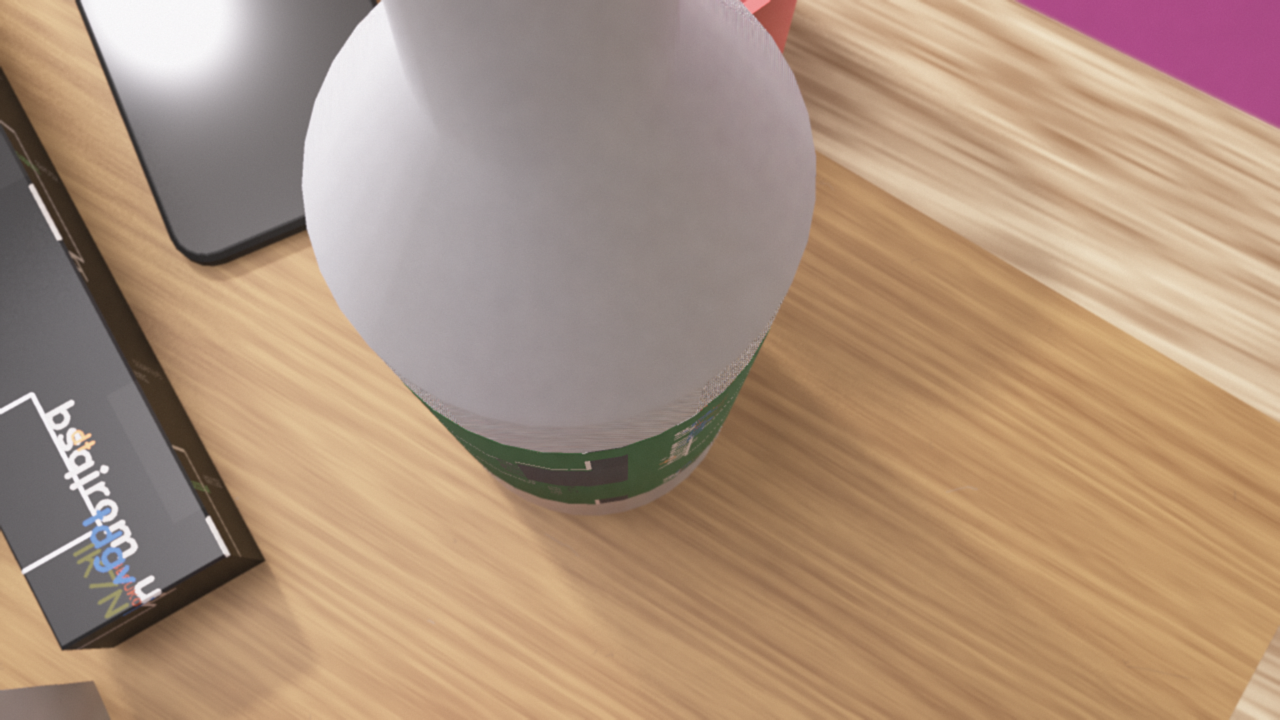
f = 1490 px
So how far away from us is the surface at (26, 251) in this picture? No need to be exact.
15 inches
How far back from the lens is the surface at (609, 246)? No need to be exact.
7 inches
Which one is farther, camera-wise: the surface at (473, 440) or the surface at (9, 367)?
the surface at (9, 367)
